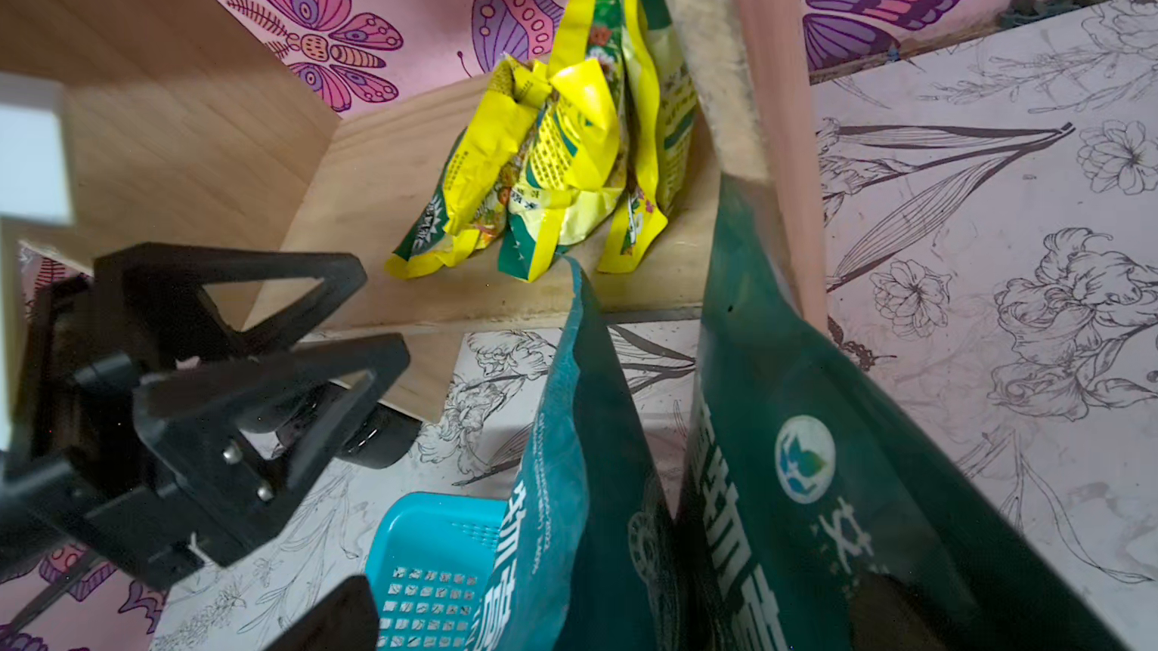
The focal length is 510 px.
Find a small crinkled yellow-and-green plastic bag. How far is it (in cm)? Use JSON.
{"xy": [462, 220], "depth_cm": 21.8}
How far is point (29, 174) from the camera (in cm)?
12.6
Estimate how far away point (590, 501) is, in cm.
15.2
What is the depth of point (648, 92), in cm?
15.8
